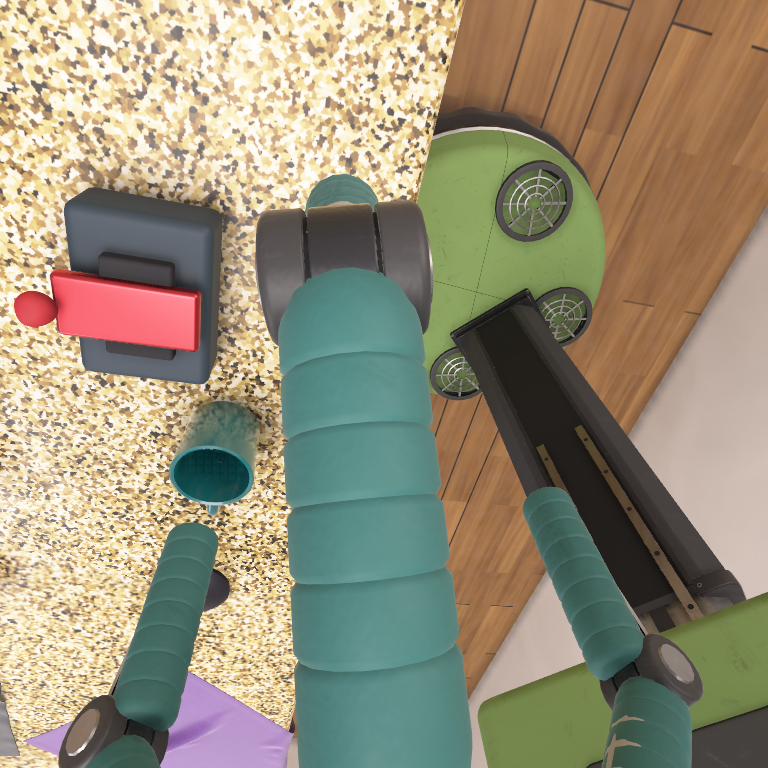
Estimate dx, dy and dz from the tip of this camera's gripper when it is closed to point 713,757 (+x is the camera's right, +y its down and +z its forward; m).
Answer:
(0.176, 0.179, 0.135)

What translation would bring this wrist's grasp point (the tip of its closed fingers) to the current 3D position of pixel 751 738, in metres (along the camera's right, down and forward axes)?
(0.193, 0.167, 0.132)

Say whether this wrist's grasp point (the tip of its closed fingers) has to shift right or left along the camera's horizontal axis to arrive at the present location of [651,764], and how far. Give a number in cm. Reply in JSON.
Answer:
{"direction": "right", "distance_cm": 5.0}

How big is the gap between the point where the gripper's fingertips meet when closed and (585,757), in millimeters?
288

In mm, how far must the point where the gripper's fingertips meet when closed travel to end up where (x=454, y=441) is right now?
1416

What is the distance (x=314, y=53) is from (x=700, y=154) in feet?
3.590

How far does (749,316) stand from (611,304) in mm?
298

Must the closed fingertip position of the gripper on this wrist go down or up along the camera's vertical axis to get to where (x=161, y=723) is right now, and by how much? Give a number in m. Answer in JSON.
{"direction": "down", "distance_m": 0.056}

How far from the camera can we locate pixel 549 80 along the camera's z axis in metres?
1.014

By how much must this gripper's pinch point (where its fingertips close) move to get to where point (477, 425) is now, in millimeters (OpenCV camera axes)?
(276, 106, 1364)

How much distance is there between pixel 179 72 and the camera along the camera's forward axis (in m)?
0.353

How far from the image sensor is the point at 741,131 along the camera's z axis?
109.9 centimetres

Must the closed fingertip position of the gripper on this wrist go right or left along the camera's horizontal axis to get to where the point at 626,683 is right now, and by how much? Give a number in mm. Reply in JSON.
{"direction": "right", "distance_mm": 55}

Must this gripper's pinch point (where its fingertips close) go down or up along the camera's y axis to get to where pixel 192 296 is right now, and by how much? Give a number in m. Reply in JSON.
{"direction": "up", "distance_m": 0.077}

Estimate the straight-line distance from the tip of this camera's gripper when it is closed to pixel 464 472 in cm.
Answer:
151.1

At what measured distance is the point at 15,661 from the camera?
72.3cm

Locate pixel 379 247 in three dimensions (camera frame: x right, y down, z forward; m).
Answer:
(0.000, -0.013, 0.048)

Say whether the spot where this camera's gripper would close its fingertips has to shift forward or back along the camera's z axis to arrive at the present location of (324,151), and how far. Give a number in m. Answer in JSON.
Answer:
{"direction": "forward", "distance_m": 0.256}

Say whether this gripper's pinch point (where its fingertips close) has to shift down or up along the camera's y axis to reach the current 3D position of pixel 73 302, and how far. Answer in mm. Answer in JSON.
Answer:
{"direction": "up", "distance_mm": 72}

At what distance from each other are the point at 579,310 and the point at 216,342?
793 mm
